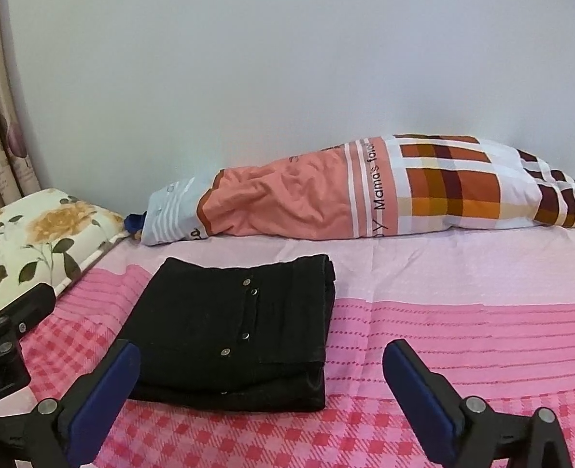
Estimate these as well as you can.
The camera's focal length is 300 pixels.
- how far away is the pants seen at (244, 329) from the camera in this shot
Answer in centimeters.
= 28.6
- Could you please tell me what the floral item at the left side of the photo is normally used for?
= Resting the head on
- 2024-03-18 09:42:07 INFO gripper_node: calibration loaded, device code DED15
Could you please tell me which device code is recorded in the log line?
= The device code in the log line is DED15.
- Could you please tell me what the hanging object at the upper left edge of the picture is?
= It appears to be a curtain.
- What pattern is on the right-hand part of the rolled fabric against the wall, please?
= Plaid checks in brown, orange and white
